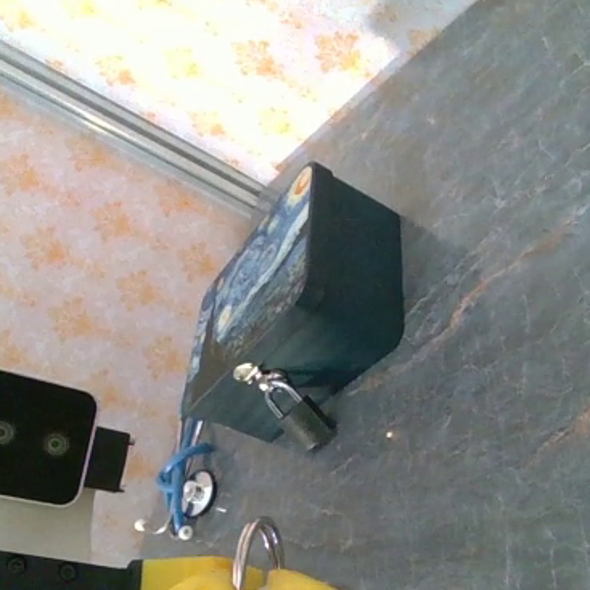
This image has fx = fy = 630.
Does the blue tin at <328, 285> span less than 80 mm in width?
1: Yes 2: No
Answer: 2
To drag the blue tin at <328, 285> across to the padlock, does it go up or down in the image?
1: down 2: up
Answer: 1
